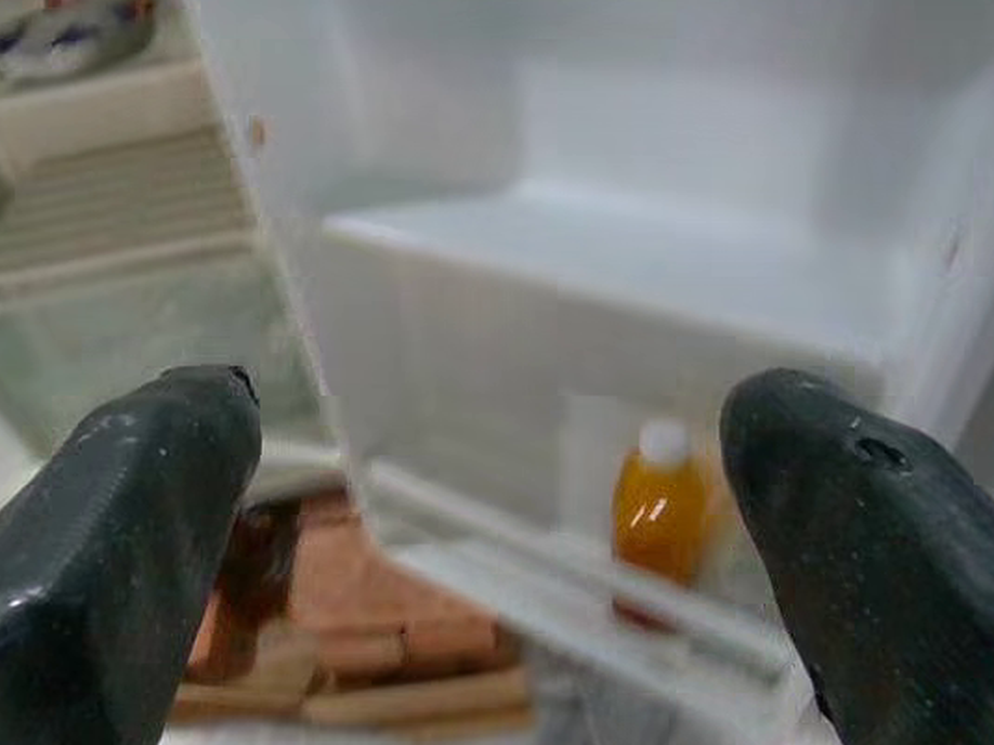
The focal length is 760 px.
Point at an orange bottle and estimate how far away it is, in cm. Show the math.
Position in the image: (662, 511)
Endpoints: (614, 502), (706, 502)
Size in the image = 706 − 614 = 92 px
Actual size ≈ 5.8 cm
Distance = focal length × actual size ÷ size in the image = 760 × 5.8 ÷ 92 = 47.9 cm
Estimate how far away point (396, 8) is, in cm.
37.9
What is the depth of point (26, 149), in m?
0.88
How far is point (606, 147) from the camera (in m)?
0.37
